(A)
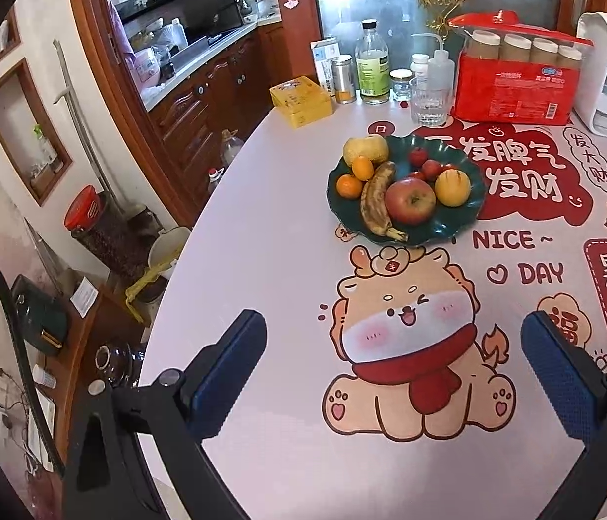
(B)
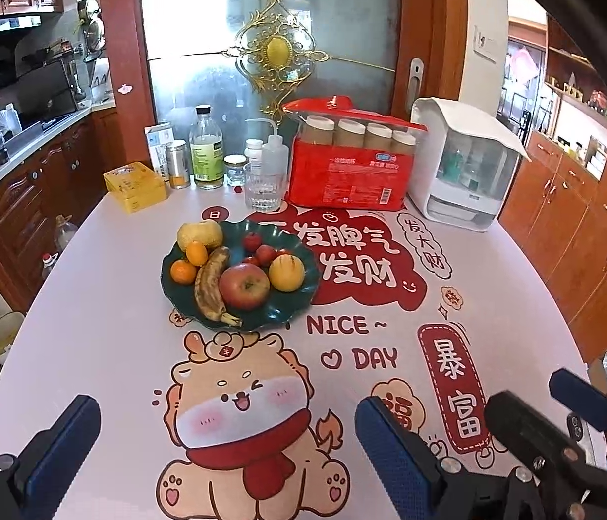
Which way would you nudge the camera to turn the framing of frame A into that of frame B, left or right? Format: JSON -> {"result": "right"}
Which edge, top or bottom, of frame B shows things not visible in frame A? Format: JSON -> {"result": "top"}
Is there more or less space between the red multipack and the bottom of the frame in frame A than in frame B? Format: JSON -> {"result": "more"}
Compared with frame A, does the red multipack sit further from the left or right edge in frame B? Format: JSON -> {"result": "right"}
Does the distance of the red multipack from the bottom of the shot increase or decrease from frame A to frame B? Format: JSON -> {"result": "decrease"}
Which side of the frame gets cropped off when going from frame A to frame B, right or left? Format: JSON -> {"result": "left"}
